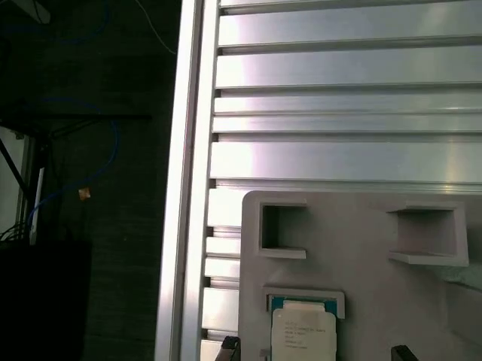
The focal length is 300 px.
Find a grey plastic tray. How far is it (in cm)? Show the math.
Location: (364, 246)
Edge pixels: (240, 276), (435, 276)
Size in the image = 435 - 240 = 195 px
True size ≈ 14.1 cm
Depth = focal length · true size / size in the image = 300 · 14.1 / 195 = 21.7 cm
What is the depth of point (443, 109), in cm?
23.0
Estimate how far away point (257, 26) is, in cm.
25.0
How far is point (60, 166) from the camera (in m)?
1.059
